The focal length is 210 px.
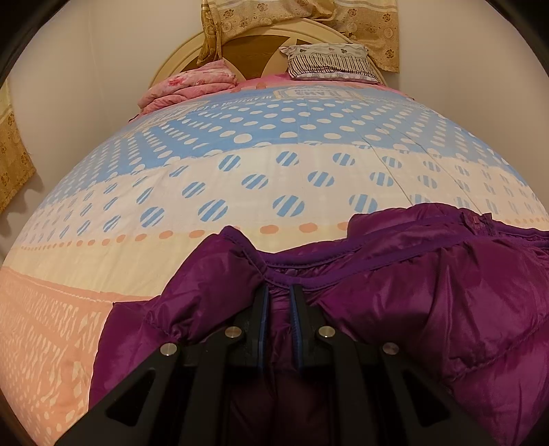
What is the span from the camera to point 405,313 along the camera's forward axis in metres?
0.084

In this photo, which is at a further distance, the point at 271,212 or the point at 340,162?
the point at 340,162

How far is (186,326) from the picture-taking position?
8.7 cm

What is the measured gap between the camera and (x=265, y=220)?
0.596ft

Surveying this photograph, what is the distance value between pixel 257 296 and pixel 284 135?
0.287 metres

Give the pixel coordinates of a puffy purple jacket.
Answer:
[428,292]

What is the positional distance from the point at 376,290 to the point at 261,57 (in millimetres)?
1623

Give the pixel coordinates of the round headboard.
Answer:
(178, 58)

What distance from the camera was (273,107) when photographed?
0.467 m

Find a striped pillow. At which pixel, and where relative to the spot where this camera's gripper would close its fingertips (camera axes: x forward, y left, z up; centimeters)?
[329, 61], offset (80.2, -32.1, 110.0)

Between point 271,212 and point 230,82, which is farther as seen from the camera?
point 230,82

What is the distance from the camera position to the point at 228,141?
321 millimetres

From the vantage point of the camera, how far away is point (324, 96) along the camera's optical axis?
56.1 cm

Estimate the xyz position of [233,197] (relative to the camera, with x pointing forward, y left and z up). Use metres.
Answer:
(0.209, 0.044, 0.039)

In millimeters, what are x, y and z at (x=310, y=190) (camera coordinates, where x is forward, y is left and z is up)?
(205, -33, 45)

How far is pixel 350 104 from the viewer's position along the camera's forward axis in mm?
474

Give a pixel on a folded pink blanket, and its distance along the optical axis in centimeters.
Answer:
(192, 85), 86.9 centimeters

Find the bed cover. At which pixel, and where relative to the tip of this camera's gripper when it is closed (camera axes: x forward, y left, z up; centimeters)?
[240,154], offset (14.7, 5.1, 14.9)

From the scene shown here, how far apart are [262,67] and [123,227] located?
4.974ft

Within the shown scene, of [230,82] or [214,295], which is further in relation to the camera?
[230,82]

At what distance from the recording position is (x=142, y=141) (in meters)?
0.448

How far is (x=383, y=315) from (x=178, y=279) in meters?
0.104
